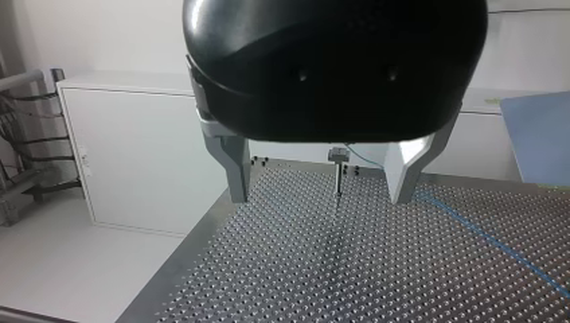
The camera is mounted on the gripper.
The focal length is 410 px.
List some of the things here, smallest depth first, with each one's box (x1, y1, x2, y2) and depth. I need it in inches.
metal post: [335, 163, 343, 196]; 34.4 in
blue panel: [501, 93, 570, 186]; 47.9 in
white cabinet: [425, 113, 520, 182]; 56.7 in
white cabinet: [59, 73, 226, 236]; 70.7 in
metal frame: [0, 69, 63, 226]; 83.8 in

